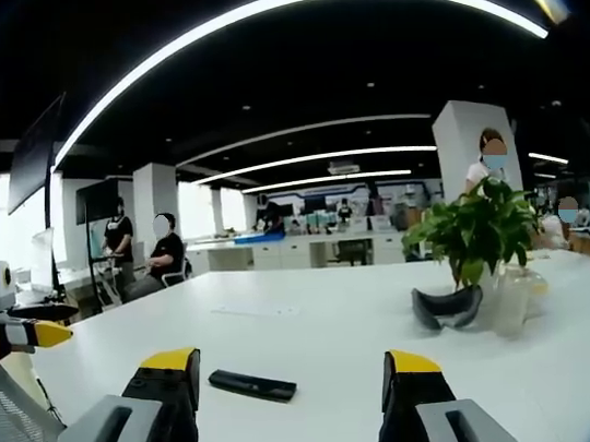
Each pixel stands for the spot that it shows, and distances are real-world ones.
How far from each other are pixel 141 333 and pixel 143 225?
3.686 m

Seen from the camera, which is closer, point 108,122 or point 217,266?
point 108,122

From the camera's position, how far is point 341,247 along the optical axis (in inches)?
145.29

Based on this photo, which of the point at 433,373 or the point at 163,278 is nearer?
the point at 433,373

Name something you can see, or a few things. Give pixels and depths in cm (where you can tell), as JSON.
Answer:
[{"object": "remote control", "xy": [252, 384], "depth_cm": 29.0}, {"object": "vase", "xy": [511, 297]}, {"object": "dark screen", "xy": [38, 146]}, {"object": "plant", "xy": [475, 230], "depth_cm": 36.9}, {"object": "table", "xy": [342, 321], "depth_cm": 52.9}]

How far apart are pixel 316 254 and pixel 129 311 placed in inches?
100.13

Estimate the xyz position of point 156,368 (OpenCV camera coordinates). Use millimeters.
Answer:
(-60, 62, 71)

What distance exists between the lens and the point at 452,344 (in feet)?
1.056

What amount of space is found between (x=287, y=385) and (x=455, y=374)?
0.273 m

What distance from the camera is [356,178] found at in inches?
203.29

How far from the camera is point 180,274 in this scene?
211.1 cm

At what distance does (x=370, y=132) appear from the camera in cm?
372.5

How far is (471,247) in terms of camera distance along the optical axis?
378 millimetres

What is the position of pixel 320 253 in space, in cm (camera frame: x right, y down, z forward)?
(36.1, 45.8, 320.2)

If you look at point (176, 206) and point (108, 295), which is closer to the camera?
point (108, 295)

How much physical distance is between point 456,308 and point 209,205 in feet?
16.957

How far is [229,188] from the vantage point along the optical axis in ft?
16.912

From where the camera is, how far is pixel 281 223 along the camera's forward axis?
4002 millimetres
